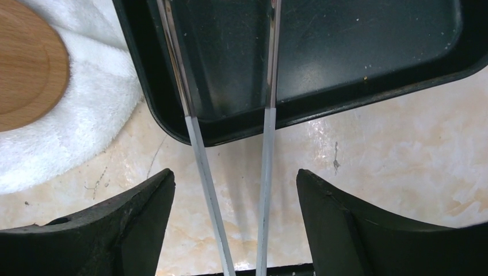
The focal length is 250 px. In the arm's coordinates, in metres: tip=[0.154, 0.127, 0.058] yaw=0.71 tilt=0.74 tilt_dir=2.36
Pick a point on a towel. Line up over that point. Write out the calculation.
Towel: pixel (45, 148)
Spot straight below the gripper: (243, 157)
Error right in the picture ≈ -0.141 m
Error up in the picture ≈ 0.009 m
Picture right, in the arm's axes = (cos(yaw), sin(yaw)) = (cos(0.71), sin(0.71)) = (0.758, 0.652)
Picture up, in the arm's axes = (-sin(yaw), cos(yaw)) = (-0.652, 0.758)
Move = error right · picture right + error up · picture up = -0.141 · (0.758, 0.652) + 0.009 · (-0.652, 0.758) = (-0.113, -0.085) m
Goal = tip + move = (0.154, 0.127) + (-0.113, -0.085) = (0.041, 0.042) m
Length of the move = √((-0.113)² + (-0.085)²) = 0.141 m
Lined up to begin with (within 0.02 m)? 0.141 ≥ 0.02, so no
